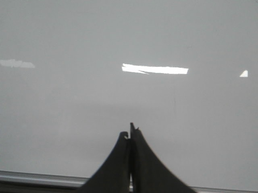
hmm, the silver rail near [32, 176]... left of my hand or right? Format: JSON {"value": "left"}
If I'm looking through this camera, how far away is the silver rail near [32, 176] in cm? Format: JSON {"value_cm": 37.9}
